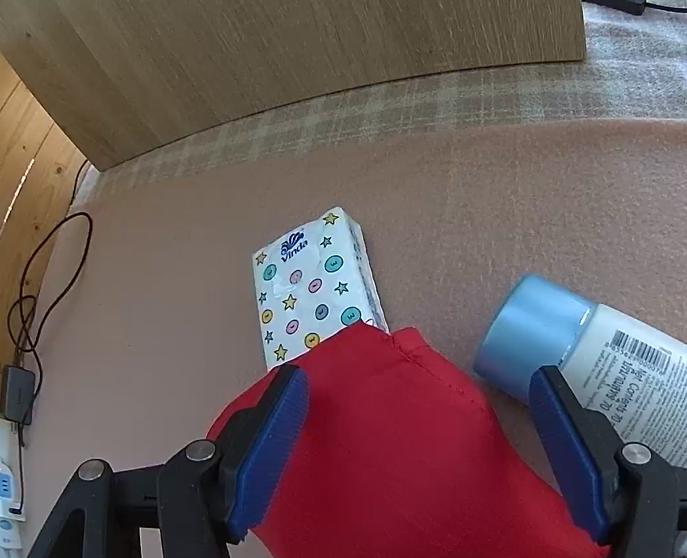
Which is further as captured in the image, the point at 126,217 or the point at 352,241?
the point at 126,217

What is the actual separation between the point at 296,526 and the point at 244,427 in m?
0.05

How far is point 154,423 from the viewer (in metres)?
0.24

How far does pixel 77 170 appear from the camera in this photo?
0.50 metres

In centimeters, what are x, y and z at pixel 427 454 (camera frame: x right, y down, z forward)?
(2.3, 5.3, 11.2)

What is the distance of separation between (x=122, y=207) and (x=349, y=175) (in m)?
0.28

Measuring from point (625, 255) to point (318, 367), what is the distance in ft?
0.42

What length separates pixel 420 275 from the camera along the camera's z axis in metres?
0.18

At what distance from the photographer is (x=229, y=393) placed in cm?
21.2

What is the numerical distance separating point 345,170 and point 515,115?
100mm

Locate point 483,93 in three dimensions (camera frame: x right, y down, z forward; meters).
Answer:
(0.076, -0.106, 0.202)

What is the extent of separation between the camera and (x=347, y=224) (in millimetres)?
177

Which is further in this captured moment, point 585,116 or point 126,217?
point 126,217

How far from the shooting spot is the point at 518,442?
0.435 feet

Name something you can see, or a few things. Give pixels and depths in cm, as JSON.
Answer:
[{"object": "white bottle", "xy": [665, 393], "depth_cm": 9.1}, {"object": "red cloth pouch", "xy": [409, 473], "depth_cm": 11.1}, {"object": "tissue pack", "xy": [316, 289], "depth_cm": 16.9}]

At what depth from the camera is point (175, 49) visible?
261 mm

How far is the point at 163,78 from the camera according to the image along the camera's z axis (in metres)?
0.29

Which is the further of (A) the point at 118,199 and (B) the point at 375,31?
(A) the point at 118,199
